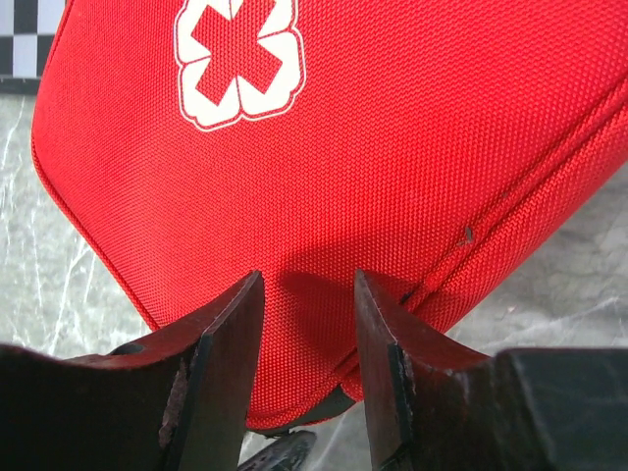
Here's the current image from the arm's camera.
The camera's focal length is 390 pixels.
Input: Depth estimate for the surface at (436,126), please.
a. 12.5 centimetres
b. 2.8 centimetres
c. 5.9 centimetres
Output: a.
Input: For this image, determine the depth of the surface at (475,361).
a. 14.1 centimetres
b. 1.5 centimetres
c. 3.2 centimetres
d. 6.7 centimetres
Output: d.
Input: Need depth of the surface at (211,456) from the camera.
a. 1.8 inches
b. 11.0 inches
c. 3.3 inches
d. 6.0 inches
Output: c.
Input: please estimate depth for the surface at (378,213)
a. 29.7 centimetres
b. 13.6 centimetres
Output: b.
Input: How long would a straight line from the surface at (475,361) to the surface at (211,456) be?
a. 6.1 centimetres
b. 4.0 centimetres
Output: a.
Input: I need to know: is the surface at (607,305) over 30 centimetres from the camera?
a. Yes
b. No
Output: b.
